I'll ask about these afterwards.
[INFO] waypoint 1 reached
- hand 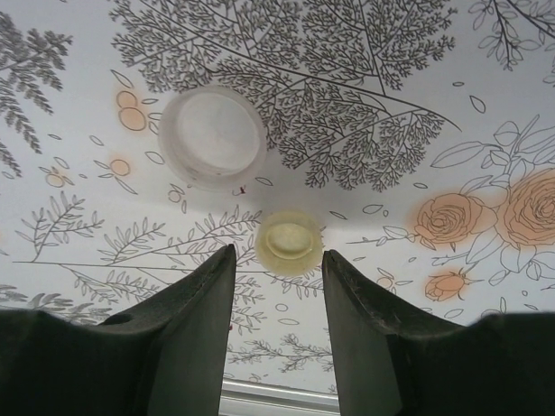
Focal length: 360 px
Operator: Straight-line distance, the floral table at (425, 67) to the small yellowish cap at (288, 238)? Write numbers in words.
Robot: Nine centimetres
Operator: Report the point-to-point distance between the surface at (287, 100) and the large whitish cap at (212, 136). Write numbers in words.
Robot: Three centimetres
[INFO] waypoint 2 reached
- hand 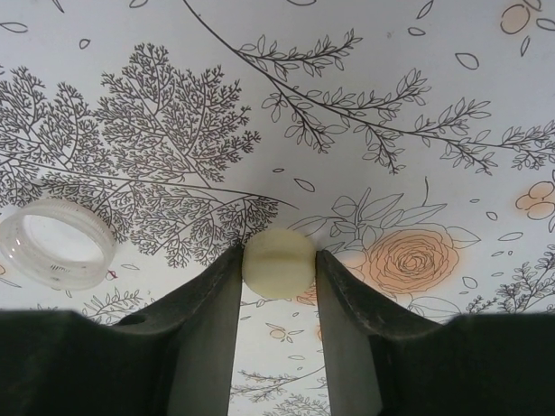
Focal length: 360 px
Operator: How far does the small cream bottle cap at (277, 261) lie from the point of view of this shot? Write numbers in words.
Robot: Fourteen centimetres
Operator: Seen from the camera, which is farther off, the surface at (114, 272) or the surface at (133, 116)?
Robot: The surface at (114, 272)
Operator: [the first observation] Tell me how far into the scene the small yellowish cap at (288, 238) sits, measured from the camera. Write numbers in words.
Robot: Sixteen centimetres
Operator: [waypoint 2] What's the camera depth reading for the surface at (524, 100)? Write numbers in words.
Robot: Eleven centimetres
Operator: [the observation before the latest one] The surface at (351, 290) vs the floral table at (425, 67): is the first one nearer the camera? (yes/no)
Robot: Yes
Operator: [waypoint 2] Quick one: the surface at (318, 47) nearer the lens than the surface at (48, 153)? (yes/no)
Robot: Yes
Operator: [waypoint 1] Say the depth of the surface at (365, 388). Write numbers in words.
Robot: Seven centimetres
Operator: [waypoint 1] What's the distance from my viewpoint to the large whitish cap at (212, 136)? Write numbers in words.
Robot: Fourteen centimetres
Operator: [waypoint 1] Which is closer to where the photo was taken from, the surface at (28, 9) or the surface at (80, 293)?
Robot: The surface at (28, 9)
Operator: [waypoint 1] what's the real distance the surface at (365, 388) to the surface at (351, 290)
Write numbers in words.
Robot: Three centimetres
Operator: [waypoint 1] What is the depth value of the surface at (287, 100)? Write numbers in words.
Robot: Fourteen centimetres
